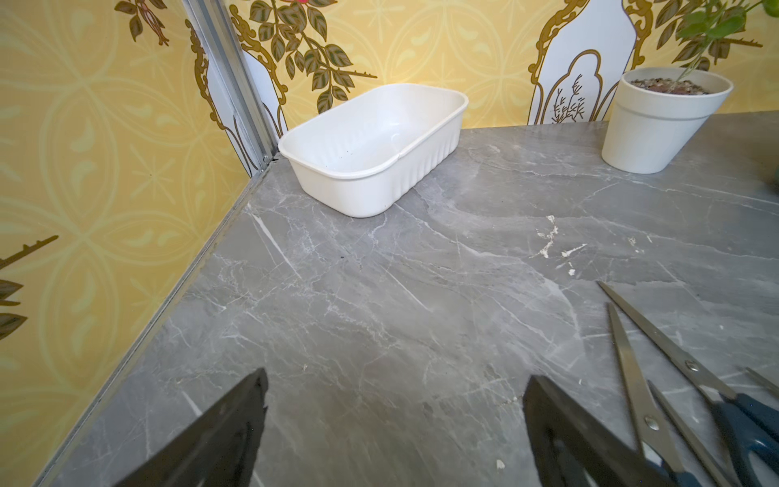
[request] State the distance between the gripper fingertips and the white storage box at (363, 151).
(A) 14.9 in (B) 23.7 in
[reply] A
